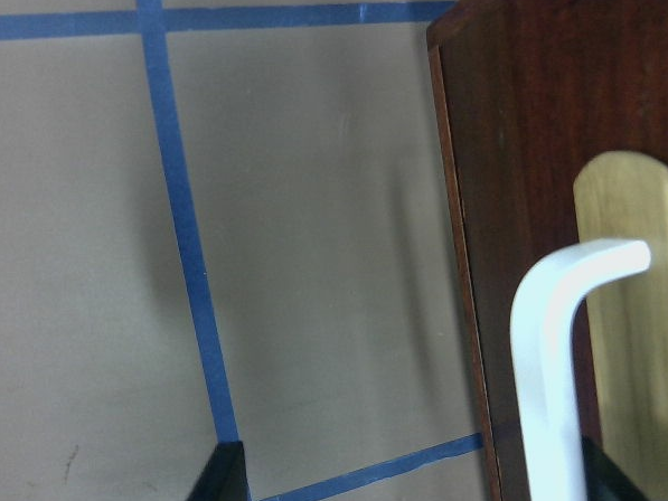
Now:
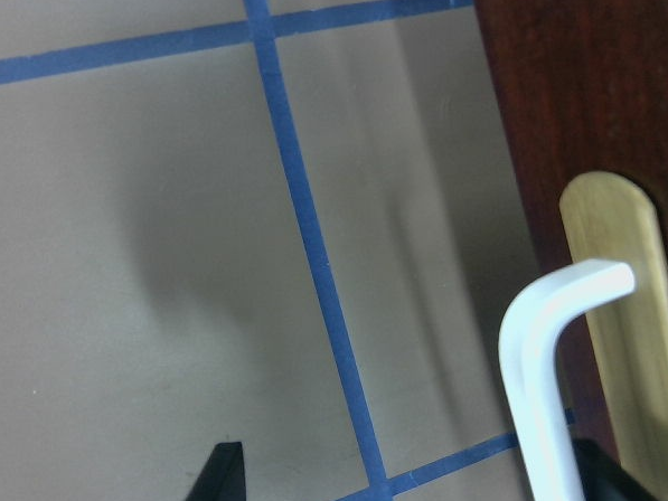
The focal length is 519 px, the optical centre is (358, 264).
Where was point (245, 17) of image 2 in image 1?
[135, 7]
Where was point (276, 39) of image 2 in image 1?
[167, 34]
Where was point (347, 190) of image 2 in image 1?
[232, 198]
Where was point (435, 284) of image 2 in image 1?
[321, 304]
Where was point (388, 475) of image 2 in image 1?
[253, 499]
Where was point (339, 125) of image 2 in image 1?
[229, 130]
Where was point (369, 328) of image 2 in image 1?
[245, 344]
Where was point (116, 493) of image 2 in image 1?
out of view
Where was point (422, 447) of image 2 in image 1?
[292, 472]
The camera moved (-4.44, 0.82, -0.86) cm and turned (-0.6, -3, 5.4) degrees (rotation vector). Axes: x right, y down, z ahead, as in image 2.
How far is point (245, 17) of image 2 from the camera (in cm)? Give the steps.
Match in image 1: (135, 7)
Lens distortion: small
Corrected for the turn = (135, 7) rotated by (0.6, 3, -5.4) degrees = (143, 26)
Shift in x = 143 - 245 = -102 px
Pixels from centre = 143 - 358 = -215 px
Depth = (focal length · move right - pixels from centre · move ahead) / shift = (519 · (-4.44) - (-215) · (-0.86)) / (-102) = (-2304.36 - 184.9) / (-102) = -2489.26 / (-102) = 24.4 cm
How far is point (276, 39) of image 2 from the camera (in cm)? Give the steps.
Match in image 1: (167, 34)
Lens distortion: small
Corrected for the turn = (167, 34) rotated by (0.6, 3, -5.4) degrees = (176, 49)
Shift in x = 176 - 276 = -100 px
Pixels from centre = 176 - 358 = -182 px
Depth = (focal length · move right - pixels from centre · move ahead) / shift = (519 · (-4.44) - (-182) · (-0.86)) / (-100) = (-2304.36 - 156.52) / (-100) = -2460.88 / (-100) = 24.6 cm
